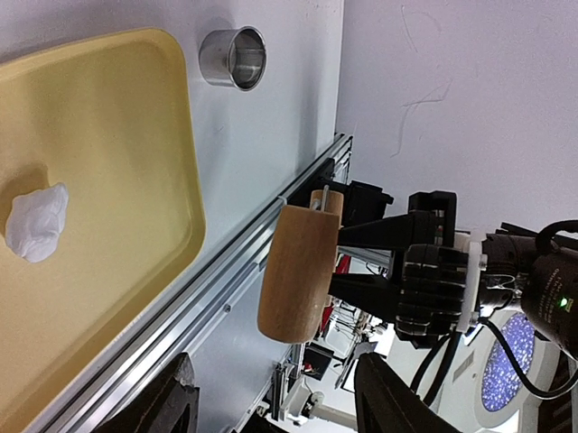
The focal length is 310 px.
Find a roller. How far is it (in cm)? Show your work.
Location: (300, 270)
Edge pixels: (268, 259), (332, 271)
Size in pixels = sqrt((332 - 268)^2 + (271 - 259)^2) = 65 px
Real size ≈ 3.1 cm
Depth = focal length * real size / size in pixels = 310 * 3.1 / 65 = 14.8 cm
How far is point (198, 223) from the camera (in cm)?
30.2
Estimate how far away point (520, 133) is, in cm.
48.0
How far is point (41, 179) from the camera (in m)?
0.150
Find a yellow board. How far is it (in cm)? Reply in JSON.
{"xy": [95, 113], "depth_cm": 17.3}
